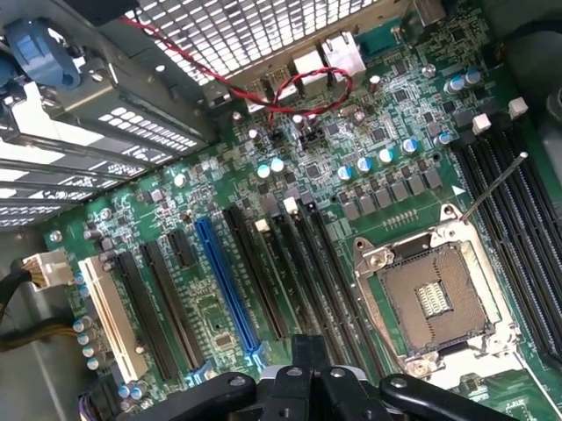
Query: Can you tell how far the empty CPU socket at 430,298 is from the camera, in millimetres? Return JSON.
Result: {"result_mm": 212}
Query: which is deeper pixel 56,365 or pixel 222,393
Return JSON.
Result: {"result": "pixel 56,365"}
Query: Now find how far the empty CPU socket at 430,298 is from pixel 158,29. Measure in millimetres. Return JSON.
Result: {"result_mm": 203}
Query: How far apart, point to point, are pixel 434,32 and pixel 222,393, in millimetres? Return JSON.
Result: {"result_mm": 221}
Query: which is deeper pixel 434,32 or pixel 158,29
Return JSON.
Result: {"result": "pixel 434,32"}
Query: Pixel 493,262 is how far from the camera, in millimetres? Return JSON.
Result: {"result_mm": 207}
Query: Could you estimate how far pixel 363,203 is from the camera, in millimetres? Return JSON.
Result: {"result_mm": 210}
